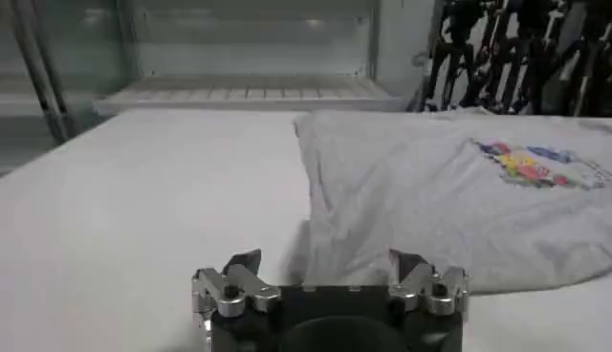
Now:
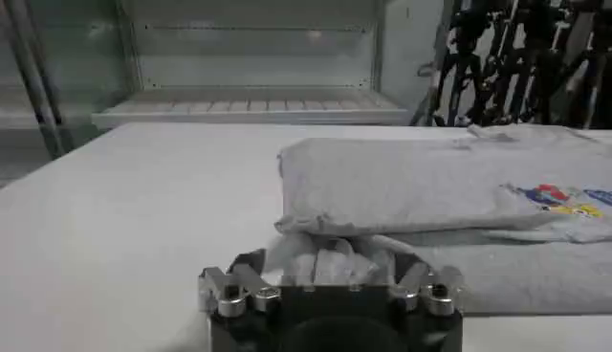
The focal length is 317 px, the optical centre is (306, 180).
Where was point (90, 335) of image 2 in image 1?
[115, 287]
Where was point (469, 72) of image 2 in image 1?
[462, 61]
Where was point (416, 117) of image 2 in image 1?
[410, 105]
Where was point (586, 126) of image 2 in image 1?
[576, 114]
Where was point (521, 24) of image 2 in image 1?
[514, 13]
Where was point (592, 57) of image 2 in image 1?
[583, 47]
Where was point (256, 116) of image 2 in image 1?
[254, 103]
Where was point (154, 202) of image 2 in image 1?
[161, 181]
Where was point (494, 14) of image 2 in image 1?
[488, 4]
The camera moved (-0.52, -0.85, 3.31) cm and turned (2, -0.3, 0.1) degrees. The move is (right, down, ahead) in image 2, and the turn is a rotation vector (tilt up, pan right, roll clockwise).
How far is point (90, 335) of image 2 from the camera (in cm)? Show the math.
Match in image 1: (115, 287)
Lens distortion: small
Corrected for the turn = (115, 287) rotated by (-2, 0.3, -0.1) degrees = (115, 299)
Disparity in y = 299 − 335 = -36 px
Pixels from centre = 299 − 180 = 119 px
Depth = (focal length × move down − pixels from centre × move ahead) ÷ disparity = (317 × (-0.85) − 119 × 3.31) ÷ (-36) = (-269.45 − 393.89) ÷ (-36) = -663.34 ÷ (-36) = 18.4 cm
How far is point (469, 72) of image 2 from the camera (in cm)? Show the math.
Match in image 1: (462, 61)
Lens distortion: small
Corrected for the turn = (462, 61) rotated by (-2, 0.3, -0.1) degrees = (462, 73)
Disparity in x = 462 − 469 = -7 px, too small to triangulate
Depth ≈ 104.3 cm
